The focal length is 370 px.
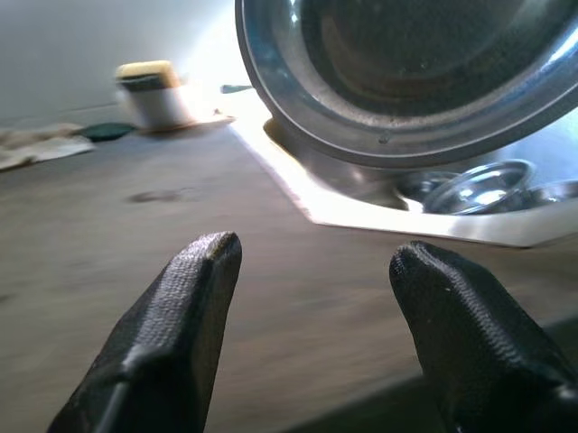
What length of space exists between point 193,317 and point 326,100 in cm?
19.0

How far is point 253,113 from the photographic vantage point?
582 mm

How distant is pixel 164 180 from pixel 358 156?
0.684ft

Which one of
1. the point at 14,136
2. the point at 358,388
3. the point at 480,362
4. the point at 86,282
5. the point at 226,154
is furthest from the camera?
the point at 14,136

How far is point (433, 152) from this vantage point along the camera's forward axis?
193 millimetres

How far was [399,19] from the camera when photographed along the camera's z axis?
20.6 centimetres

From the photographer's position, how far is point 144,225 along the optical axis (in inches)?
10.18

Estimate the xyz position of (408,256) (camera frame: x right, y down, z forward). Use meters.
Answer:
(0.030, 0.011, 0.094)

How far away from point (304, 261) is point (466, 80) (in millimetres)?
133

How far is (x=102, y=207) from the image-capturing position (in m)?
0.297

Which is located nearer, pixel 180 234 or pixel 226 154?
pixel 180 234

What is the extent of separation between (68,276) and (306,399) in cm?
15.9

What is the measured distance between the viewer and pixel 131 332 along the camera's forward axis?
0.061m

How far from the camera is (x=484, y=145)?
0.177m

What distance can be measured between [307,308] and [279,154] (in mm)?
249

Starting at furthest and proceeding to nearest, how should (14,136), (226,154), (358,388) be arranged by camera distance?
(14,136), (226,154), (358,388)

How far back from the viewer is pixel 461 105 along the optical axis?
20.0cm

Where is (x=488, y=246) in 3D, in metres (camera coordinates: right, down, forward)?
(0.103, 0.017, 0.190)

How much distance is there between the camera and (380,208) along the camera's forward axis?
0.794 ft

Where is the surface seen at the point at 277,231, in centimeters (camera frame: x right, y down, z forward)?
(-0.8, 1.0, 23.2)

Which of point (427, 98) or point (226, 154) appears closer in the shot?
point (427, 98)

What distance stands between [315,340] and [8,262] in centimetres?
20.7

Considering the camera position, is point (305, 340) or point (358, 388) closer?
point (358, 388)
